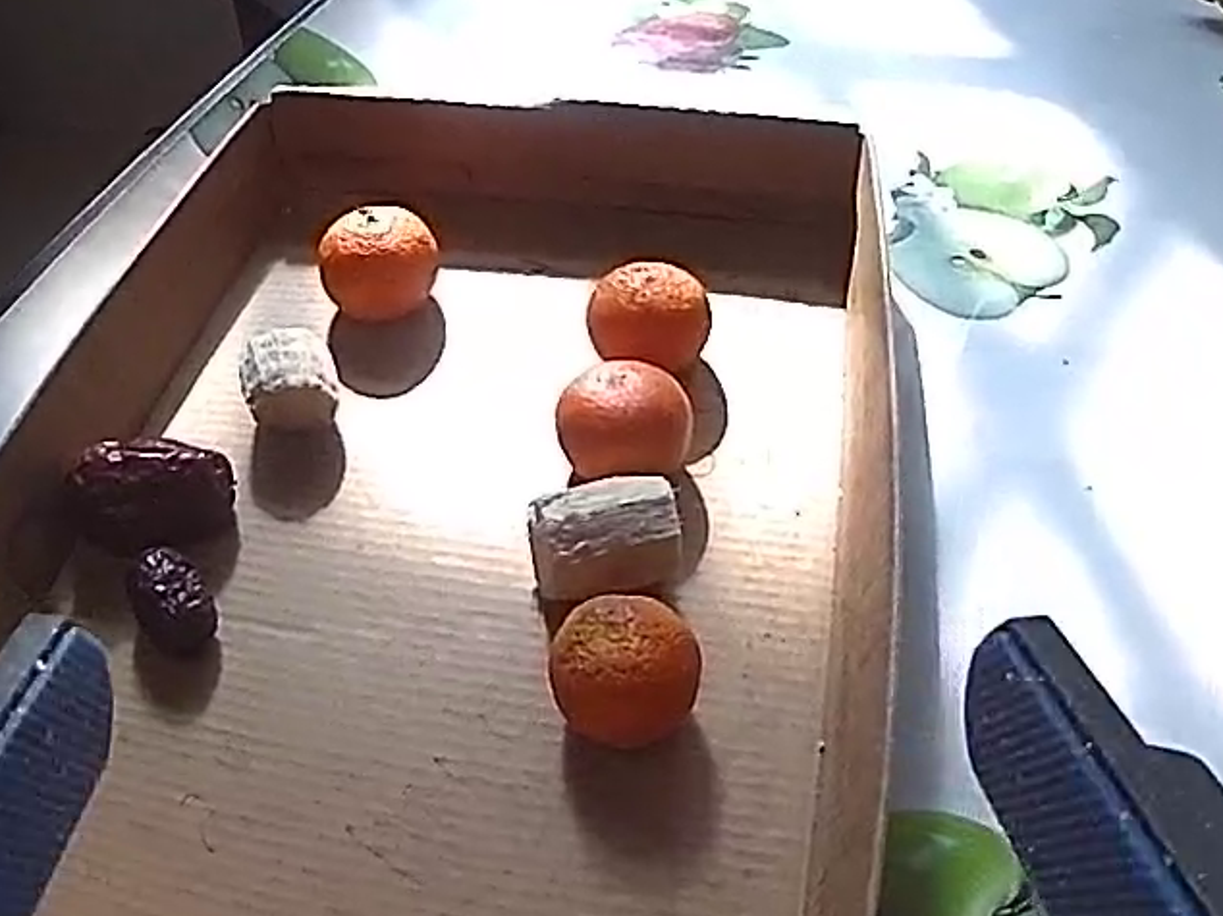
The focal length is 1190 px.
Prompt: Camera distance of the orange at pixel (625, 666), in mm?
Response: 225 millimetres.

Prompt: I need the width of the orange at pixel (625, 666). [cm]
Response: 3.1 centimetres.

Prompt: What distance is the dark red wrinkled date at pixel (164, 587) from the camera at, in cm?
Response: 25.8 centimetres.

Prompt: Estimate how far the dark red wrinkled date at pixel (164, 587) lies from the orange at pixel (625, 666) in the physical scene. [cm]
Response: 10.9 centimetres.

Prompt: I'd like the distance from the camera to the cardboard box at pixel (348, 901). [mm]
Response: 212 millimetres.

